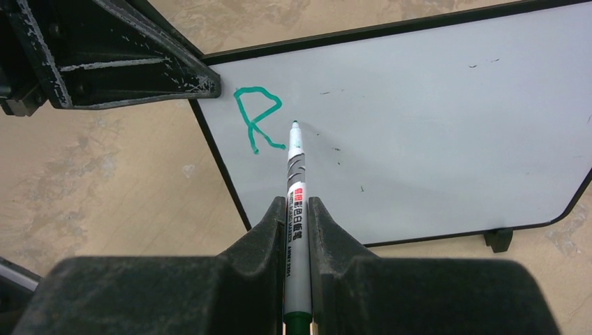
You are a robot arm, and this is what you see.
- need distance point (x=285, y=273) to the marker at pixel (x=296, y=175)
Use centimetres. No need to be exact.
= 6
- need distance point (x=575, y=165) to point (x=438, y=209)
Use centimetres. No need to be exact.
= 11
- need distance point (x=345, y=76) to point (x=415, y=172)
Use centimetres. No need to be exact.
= 10
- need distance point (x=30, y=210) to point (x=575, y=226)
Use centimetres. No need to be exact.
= 64
